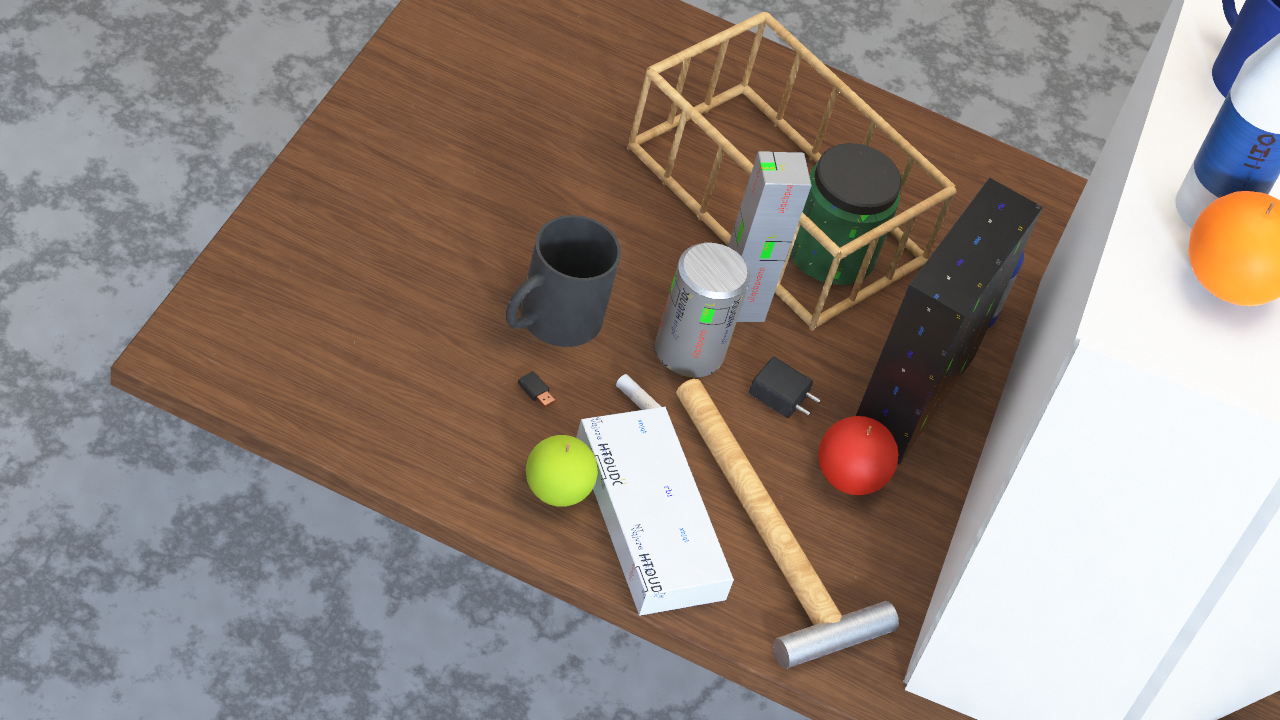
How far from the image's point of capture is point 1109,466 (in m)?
1.84

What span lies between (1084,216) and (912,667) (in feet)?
1.40

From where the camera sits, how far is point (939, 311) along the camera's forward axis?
2.12 m

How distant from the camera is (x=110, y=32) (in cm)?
328.7

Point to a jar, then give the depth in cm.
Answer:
[846, 208], 231.6 cm

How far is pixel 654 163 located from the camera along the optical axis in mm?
2441

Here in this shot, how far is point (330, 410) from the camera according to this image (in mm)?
2197

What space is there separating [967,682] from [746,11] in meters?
1.65

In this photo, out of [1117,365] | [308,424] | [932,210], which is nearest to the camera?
[1117,365]

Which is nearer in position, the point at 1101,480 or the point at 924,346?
the point at 1101,480

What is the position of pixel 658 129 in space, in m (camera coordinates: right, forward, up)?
(0.018, 2.472, 0.229)

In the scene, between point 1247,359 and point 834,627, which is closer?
point 1247,359

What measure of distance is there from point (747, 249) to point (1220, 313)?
564 mm

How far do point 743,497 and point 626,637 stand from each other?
2.236 feet

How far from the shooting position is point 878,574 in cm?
219.4

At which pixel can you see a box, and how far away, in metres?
(655, 512), 2.150 metres

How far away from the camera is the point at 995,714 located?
210.4cm

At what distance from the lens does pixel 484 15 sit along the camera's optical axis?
2.54m

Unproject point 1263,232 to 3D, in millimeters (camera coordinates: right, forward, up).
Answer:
(441, 1759, 90)
